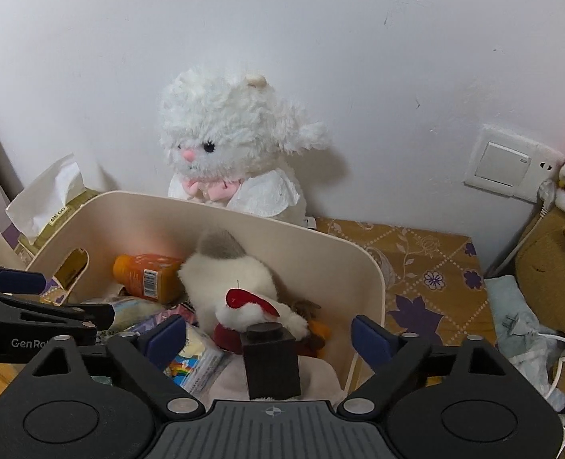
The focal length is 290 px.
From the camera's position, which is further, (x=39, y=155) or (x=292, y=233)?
(x=39, y=155)

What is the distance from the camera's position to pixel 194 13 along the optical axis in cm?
24.1

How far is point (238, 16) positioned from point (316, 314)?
1.030 ft

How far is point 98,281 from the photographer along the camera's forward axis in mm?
296

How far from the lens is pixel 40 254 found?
21.9cm

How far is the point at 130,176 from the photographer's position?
41.6 cm

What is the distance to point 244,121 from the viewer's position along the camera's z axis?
0.230 meters

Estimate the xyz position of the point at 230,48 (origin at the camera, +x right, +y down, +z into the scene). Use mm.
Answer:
(-52, -193, 269)

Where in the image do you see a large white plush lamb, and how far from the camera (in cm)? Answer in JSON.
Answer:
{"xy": [231, 149], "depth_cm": 23.9}

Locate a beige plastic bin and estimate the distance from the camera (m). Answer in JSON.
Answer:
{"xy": [371, 265], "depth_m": 0.212}

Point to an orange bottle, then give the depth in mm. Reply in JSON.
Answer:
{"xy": [147, 275], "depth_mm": 282}

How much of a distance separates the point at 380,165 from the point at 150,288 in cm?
30.1

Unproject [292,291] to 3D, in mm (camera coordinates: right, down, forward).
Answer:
(10, 60, 282)

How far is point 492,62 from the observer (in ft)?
0.729

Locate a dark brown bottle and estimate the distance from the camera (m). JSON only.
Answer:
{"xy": [273, 363], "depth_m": 0.166}

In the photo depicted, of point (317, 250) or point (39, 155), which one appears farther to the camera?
point (39, 155)

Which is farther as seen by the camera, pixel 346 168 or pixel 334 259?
pixel 346 168

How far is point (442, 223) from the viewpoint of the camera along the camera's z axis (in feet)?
1.293

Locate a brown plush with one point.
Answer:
(554,289)

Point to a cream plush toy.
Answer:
[235, 281]

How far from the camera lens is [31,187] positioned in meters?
0.290

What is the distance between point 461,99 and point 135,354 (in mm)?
359

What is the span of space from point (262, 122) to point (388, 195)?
8.57 inches
